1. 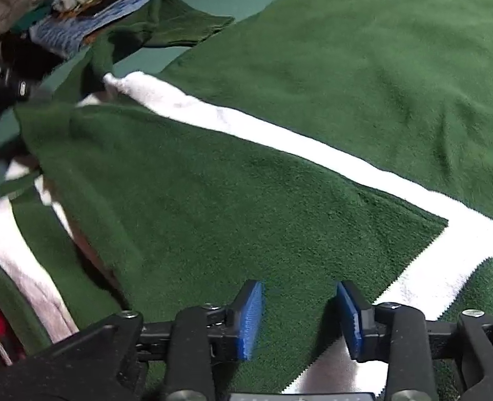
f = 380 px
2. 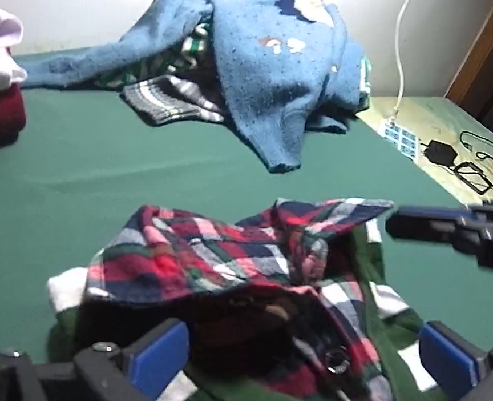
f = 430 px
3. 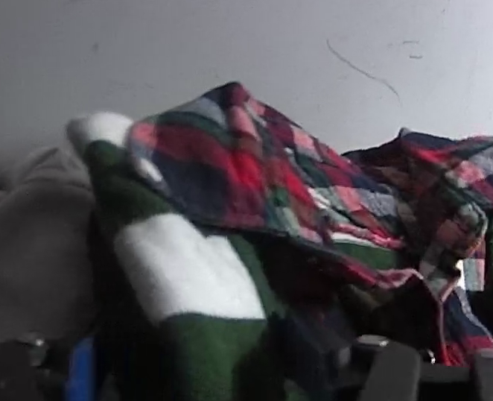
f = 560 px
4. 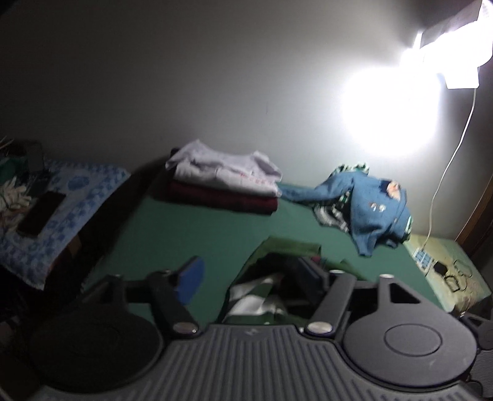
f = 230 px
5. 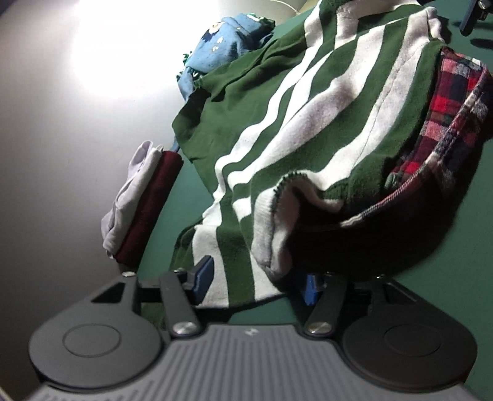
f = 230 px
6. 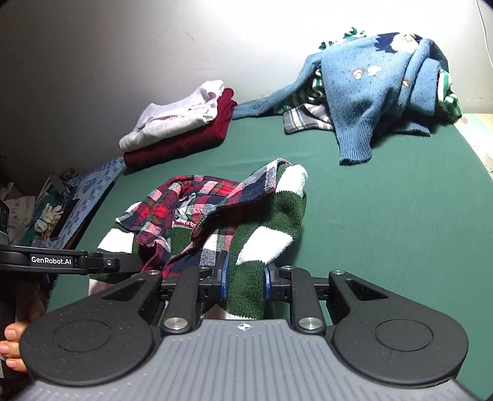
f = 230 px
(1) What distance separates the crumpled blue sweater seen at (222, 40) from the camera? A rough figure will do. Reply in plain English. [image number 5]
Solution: The camera is 0.46 m from the crumpled blue sweater seen at (222, 40).
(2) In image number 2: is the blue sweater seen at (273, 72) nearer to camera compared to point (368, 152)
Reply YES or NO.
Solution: YES
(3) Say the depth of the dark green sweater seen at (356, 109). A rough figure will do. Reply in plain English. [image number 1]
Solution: Somewhere near 0.25 m.
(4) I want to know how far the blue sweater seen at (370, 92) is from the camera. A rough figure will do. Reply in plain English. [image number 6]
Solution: 0.27 m or so.
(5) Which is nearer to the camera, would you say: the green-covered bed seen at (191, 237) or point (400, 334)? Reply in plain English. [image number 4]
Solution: Point (400, 334) is closer.
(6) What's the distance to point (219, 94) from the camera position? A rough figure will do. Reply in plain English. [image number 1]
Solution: Maybe 0.30 m.
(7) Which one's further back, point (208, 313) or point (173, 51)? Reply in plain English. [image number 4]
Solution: Point (173, 51) is further away.
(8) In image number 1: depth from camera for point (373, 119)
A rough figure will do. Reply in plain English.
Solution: I'd say 0.24 m.
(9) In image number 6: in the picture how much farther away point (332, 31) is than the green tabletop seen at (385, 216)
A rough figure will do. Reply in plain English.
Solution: The gap is 0.18 m.
